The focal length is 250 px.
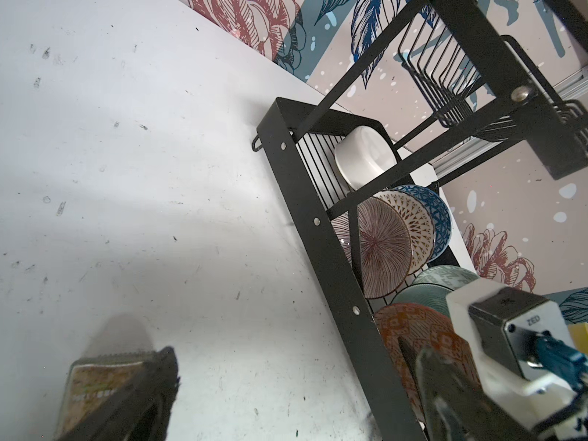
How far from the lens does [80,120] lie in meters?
0.23

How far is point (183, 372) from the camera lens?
0.20 m

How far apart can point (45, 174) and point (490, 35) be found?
1.087 feet

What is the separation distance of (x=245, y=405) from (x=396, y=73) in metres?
0.66

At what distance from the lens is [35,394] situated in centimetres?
15.4

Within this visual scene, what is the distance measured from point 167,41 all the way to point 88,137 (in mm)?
190

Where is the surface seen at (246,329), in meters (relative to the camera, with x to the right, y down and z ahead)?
(-0.046, 0.098, 0.243)

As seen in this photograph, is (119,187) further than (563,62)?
No

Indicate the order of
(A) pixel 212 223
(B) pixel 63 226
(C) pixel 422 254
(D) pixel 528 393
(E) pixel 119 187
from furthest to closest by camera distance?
(C) pixel 422 254, (A) pixel 212 223, (E) pixel 119 187, (B) pixel 63 226, (D) pixel 528 393

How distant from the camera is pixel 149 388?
0.08 metres

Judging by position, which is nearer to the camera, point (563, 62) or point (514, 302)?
point (514, 302)

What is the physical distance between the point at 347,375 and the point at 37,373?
0.27 meters

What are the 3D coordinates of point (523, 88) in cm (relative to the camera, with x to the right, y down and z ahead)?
(13.8, -7.4, 14.6)

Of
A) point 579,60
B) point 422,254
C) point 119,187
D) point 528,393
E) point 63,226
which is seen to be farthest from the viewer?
point 579,60

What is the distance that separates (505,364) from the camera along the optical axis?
0.13 meters

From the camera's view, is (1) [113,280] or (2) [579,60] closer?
(1) [113,280]

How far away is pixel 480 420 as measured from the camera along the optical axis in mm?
63

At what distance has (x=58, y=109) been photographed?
222mm

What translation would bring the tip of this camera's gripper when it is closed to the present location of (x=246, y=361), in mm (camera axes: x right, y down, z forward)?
(-43, 72, 136)

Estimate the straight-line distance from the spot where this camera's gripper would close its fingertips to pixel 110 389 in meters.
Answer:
0.11

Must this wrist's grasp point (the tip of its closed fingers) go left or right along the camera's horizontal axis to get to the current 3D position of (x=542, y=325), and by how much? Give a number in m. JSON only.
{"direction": "right", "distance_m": 0.127}

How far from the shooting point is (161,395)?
0.09 meters

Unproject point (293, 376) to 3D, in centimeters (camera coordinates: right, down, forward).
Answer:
(0.0, 14.6, 25.2)

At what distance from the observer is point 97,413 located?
0.07m

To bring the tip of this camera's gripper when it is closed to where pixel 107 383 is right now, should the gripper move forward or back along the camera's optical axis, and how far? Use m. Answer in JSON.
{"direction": "forward", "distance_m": 0.041}

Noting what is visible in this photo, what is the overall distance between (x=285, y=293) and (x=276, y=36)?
1.515 ft

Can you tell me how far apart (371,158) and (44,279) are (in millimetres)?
376
